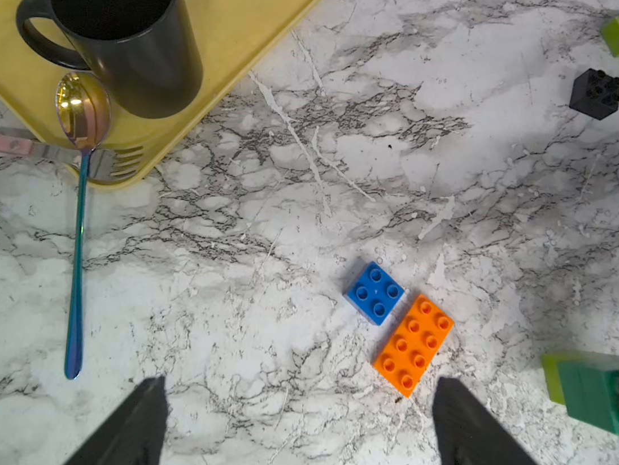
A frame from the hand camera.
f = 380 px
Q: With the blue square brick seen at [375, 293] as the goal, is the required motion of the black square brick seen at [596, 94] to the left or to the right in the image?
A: left
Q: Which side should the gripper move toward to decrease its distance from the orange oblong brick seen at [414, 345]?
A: right
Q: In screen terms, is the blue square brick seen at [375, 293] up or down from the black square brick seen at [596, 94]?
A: down
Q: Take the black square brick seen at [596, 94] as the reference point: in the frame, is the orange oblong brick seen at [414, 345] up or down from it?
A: down
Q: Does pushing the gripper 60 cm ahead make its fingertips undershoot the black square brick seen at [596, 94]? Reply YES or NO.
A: NO
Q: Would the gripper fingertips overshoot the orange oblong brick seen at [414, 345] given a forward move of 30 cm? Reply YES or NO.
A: YES
